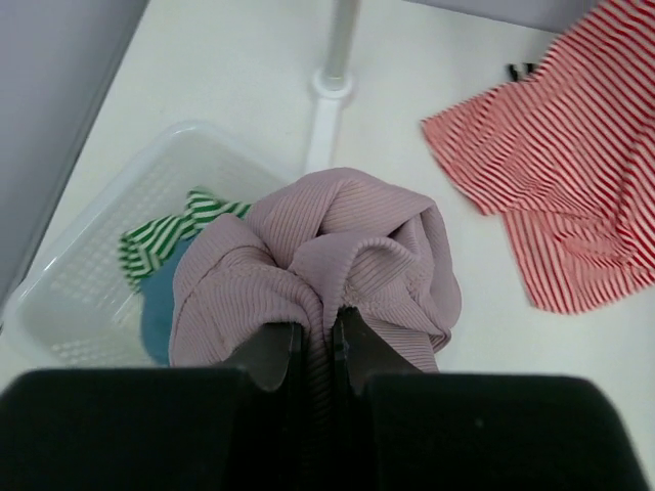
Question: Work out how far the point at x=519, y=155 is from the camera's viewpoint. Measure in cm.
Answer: 54.3 cm

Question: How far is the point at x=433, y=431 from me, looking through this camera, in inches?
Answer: 1.5 in

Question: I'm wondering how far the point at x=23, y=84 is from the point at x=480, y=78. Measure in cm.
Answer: 58.7 cm

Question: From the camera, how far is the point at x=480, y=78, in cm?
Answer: 58.2 cm

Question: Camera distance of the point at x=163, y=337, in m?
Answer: 0.332 m

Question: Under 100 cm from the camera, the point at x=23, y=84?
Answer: Yes

